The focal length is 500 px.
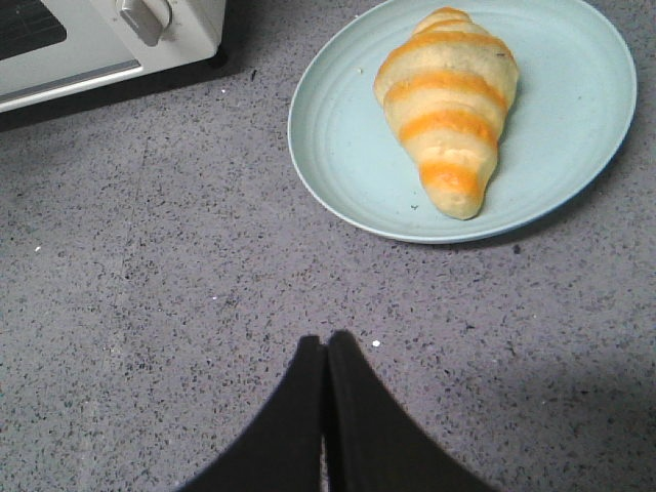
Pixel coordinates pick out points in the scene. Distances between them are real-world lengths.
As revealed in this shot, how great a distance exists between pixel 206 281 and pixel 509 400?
0.19 meters

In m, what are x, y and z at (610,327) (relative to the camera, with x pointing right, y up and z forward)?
(0.130, -0.043, 0.237)

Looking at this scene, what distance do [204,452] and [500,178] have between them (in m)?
0.22

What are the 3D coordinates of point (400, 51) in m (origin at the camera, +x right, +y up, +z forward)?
(0.040, 0.108, 0.297)

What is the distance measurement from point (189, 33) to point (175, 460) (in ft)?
0.93

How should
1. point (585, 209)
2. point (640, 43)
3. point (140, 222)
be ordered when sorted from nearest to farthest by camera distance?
point (585, 209) < point (640, 43) < point (140, 222)

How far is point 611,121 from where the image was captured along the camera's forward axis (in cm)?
27.3

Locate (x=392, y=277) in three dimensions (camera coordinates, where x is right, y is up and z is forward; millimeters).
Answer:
(34, -24, 283)

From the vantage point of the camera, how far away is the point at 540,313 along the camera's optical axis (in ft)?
0.82

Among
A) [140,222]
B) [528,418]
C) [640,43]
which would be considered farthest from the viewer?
[140,222]

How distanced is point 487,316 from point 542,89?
149 millimetres

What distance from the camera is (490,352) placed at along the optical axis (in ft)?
0.81

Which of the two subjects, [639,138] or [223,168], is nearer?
[639,138]

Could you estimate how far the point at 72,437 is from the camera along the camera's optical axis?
29.4 cm

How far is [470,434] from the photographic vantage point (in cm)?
23.3

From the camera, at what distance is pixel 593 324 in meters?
0.24

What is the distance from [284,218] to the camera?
1.068 ft

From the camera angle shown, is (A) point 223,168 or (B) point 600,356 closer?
(B) point 600,356

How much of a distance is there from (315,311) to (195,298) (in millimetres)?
81

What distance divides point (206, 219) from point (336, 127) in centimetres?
11.0

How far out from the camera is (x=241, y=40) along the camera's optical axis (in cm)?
43.2

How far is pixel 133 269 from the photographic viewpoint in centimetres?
34.2

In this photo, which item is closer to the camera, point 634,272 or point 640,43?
point 634,272
